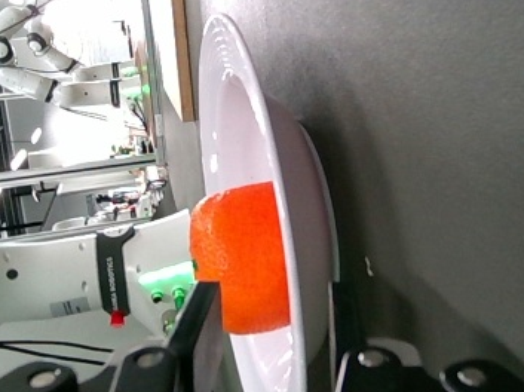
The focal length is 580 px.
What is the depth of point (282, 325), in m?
0.238
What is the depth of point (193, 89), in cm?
72.6
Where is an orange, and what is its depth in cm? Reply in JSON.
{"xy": [236, 224], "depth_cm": 22.7}
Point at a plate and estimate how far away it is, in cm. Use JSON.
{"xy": [239, 140], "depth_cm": 34.4}
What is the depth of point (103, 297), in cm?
81.3
